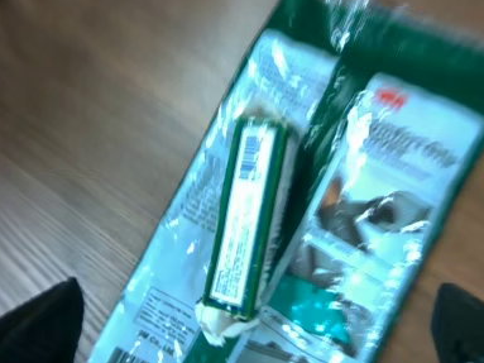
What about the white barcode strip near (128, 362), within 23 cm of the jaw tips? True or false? True.
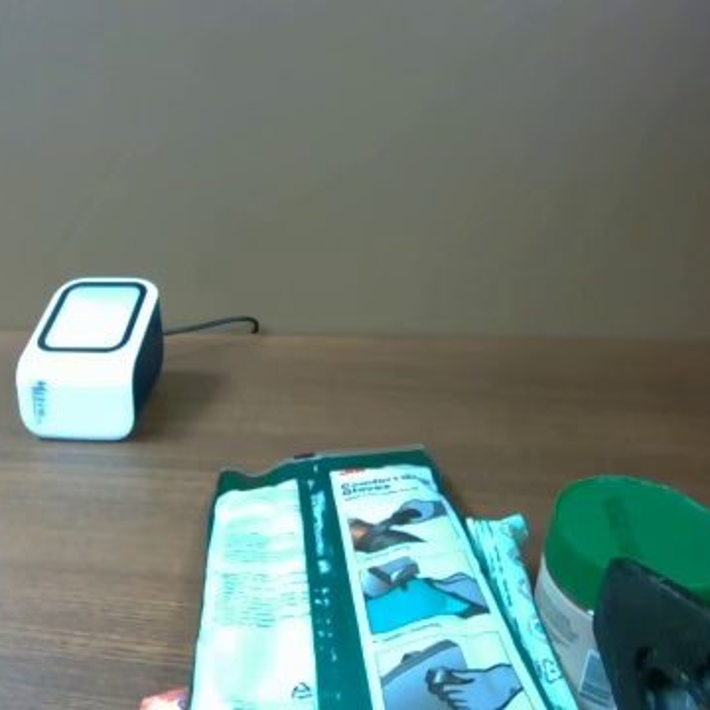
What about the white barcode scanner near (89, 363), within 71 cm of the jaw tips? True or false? True.
